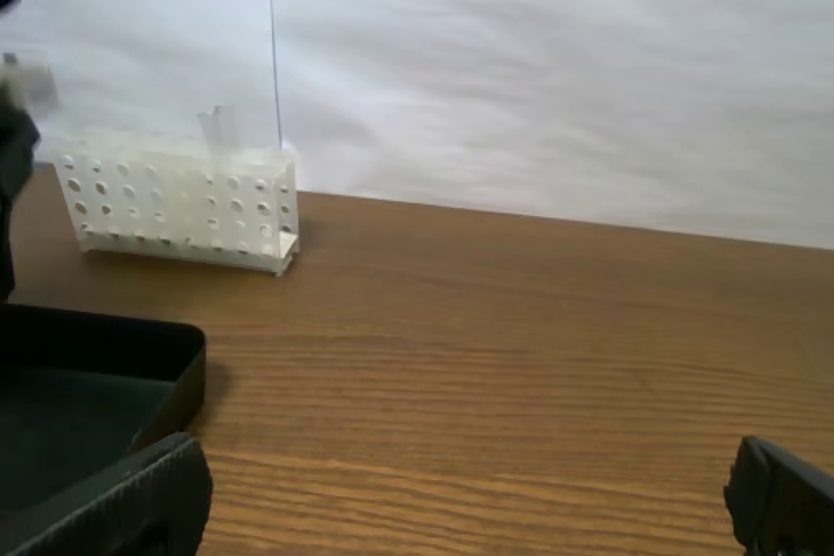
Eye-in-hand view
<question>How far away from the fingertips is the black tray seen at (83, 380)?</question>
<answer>About 339 mm</answer>
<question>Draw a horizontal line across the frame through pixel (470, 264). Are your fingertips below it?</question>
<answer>Yes</answer>
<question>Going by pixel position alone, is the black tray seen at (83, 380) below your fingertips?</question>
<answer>No</answer>
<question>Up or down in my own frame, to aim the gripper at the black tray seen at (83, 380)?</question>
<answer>Down</answer>
